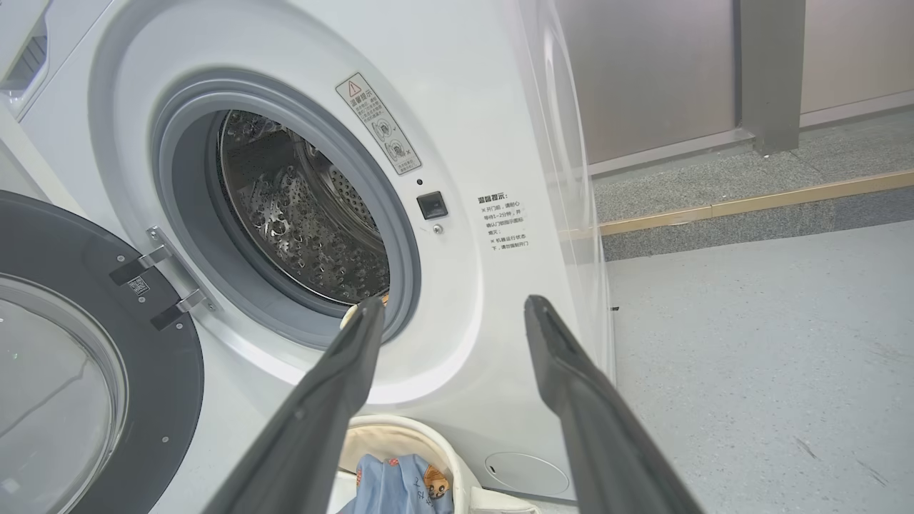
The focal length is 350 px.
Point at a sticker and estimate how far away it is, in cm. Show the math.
Pixel: (353, 90)
Endpoints: (347, 80), (413, 169)
Apparent size = sqrt((413 - 347)^2 + (169 - 80)^2) = 111 px
Actual size: about 8.2 cm
Distance from the camera = focal length * actual size / apparent size = 350 * 8.2 / 111 = 25.9 cm
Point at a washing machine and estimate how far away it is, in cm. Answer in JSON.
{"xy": [430, 205], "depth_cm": 30.2}
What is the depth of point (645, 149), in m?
1.048
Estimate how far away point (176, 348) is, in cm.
46.4
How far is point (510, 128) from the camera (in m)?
0.233
